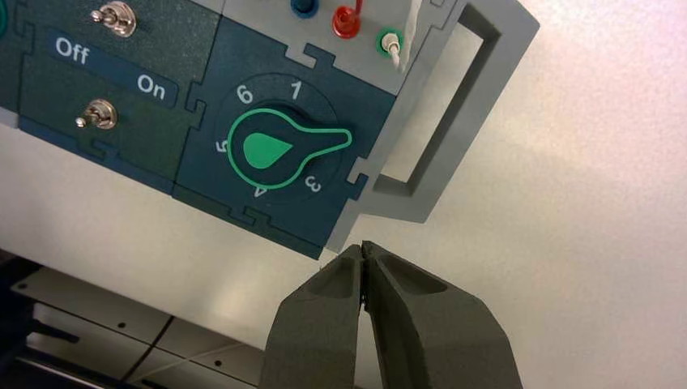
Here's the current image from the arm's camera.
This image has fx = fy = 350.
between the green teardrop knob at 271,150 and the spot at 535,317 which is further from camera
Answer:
The spot at 535,317
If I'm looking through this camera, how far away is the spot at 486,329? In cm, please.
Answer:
6.0 cm
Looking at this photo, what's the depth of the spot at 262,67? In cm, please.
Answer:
18.0 cm
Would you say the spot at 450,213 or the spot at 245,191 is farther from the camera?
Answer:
The spot at 450,213
